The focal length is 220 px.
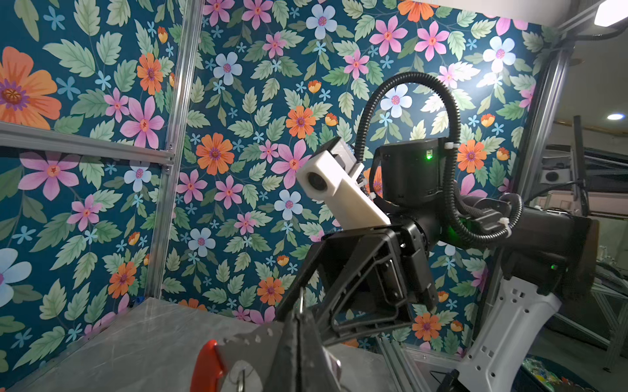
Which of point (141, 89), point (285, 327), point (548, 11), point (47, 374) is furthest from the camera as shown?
point (548, 11)

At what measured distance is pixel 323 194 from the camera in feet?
0.63

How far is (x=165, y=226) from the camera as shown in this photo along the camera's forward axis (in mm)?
679

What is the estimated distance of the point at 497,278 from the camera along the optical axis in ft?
2.06

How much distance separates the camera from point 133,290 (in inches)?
24.68

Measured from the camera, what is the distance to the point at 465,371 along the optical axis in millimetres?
369

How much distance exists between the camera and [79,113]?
1.331 feet

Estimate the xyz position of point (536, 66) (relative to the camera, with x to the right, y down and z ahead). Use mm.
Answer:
(650, -341, 606)

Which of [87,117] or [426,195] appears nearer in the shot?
[426,195]

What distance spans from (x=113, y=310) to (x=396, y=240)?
2.394 ft

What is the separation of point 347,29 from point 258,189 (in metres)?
0.50

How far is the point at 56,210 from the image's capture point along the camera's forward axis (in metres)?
0.40

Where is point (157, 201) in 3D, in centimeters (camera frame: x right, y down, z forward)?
(-43.1, 0.7, 66.2)

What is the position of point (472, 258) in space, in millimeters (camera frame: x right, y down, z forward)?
(518, 170, 659)

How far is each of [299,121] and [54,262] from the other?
0.61 meters

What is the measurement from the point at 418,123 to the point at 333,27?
354 mm

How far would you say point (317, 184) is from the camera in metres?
0.19

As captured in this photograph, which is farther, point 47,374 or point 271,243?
point 271,243

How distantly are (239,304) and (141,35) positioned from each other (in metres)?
0.72

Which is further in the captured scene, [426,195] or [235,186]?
[235,186]

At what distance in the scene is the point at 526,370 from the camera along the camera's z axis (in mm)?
555

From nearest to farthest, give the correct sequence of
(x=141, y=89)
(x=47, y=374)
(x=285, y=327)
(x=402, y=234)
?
(x=285, y=327) → (x=402, y=234) → (x=47, y=374) → (x=141, y=89)

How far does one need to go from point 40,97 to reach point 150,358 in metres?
0.49
